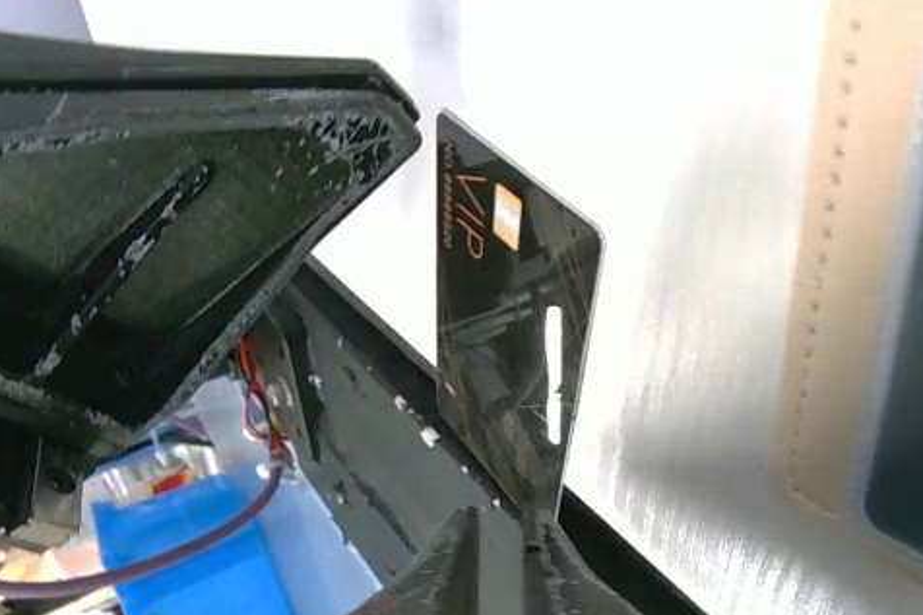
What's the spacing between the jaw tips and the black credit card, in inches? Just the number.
1.7
